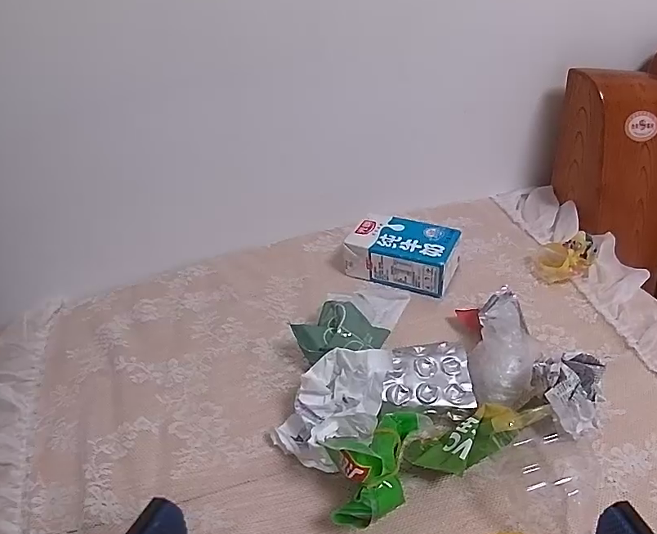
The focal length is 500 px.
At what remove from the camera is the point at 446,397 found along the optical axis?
354mm

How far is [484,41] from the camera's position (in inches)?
20.17

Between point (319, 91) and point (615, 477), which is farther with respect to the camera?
point (319, 91)

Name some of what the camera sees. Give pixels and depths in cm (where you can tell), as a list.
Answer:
- blue milk carton [402,254]: 47.4 cm
- lace-covered table [152,412]
- silver blister pack [426,379]: 36.3 cm

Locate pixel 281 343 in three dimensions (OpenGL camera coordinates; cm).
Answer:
(-4.3, -6.9, -45.2)

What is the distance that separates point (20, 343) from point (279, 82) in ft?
1.292

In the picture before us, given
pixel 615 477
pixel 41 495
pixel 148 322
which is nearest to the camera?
pixel 615 477

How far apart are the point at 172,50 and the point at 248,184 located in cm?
17.2

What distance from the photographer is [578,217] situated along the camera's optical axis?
56.0 centimetres

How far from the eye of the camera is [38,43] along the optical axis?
399 mm

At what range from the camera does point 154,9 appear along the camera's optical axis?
0.419 meters

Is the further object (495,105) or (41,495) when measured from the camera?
(495,105)

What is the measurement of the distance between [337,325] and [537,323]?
0.626 feet

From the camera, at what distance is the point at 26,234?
19.33 inches

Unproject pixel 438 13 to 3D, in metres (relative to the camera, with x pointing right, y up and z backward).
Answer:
(0.106, 0.278, -0.485)

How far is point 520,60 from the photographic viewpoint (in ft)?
1.748

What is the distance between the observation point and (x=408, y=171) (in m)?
0.584

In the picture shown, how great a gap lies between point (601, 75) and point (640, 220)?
190mm
